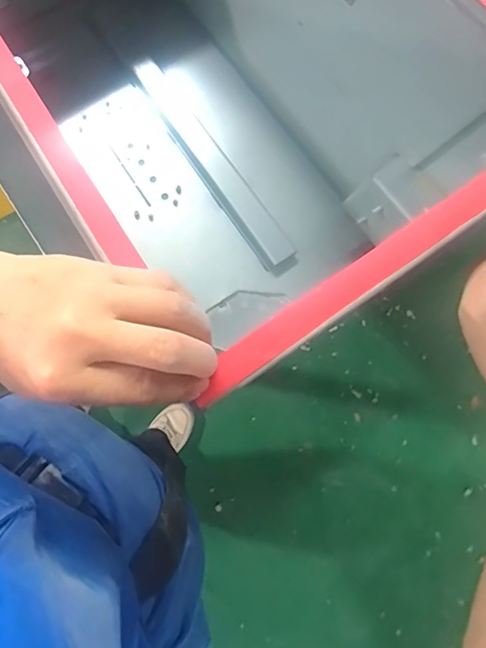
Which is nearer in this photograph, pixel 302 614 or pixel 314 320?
pixel 314 320

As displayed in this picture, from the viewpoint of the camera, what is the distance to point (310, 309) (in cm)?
25.1

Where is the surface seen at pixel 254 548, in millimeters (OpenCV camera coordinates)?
(-3, 501, 1298)

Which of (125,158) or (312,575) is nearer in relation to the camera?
(125,158)

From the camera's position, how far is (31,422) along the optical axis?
39.2 cm

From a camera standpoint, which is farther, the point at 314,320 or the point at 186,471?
the point at 186,471

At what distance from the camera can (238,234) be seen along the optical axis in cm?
57.6

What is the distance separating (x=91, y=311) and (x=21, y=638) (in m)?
0.120

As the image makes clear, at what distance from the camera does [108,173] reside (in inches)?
20.86

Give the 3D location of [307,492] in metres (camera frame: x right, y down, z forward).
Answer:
(0.126, 0.374, 1.309)

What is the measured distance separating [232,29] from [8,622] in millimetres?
561

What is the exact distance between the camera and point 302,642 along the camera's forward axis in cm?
121.5

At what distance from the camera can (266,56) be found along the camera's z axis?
0.495m

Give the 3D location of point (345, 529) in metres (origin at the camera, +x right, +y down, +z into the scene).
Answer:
(0.202, 0.433, 1.272)

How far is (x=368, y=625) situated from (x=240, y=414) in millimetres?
462

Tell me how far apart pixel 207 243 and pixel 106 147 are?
177mm

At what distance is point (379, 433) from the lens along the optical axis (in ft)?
4.351

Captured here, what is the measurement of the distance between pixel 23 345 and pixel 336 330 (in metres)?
1.194

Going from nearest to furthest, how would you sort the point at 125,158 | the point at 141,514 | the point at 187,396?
the point at 187,396 → the point at 141,514 → the point at 125,158

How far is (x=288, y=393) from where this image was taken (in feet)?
4.300

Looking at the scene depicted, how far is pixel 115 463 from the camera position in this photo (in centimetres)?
42.4

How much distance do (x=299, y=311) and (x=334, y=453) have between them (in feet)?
3.695

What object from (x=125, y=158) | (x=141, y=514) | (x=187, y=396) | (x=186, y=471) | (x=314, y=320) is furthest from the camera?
(x=186, y=471)
